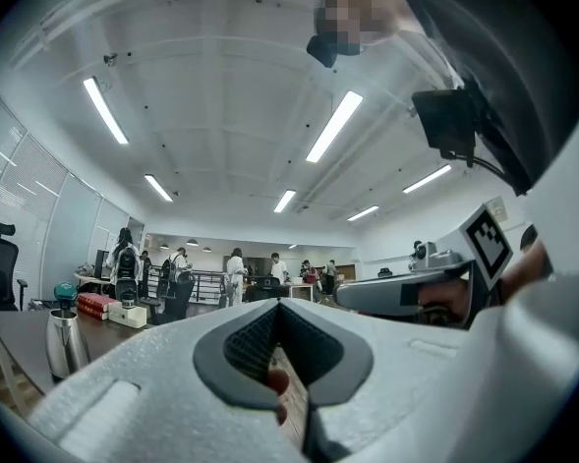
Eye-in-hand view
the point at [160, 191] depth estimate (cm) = 273
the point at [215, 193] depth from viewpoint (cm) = 471
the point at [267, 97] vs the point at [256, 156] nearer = point at [267, 97]
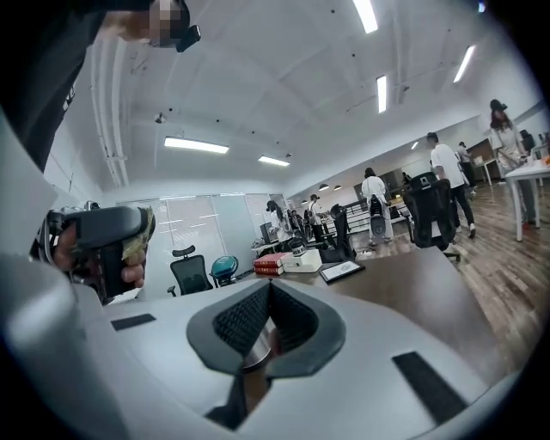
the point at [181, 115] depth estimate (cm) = 194
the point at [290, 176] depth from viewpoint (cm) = 539
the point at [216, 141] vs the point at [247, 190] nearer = point at [216, 141]
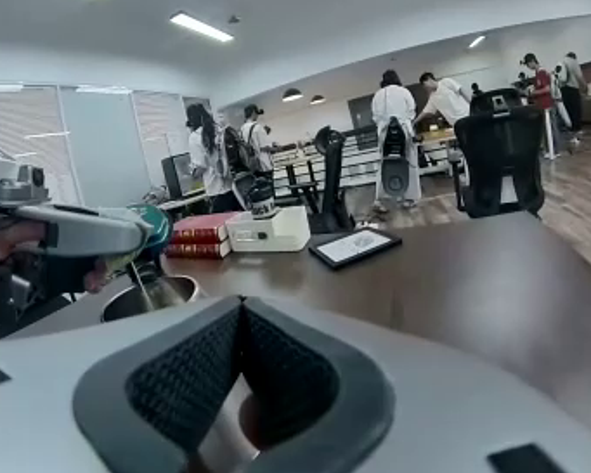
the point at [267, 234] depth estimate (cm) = 80
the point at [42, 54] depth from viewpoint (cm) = 157
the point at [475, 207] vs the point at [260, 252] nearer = point at [260, 252]
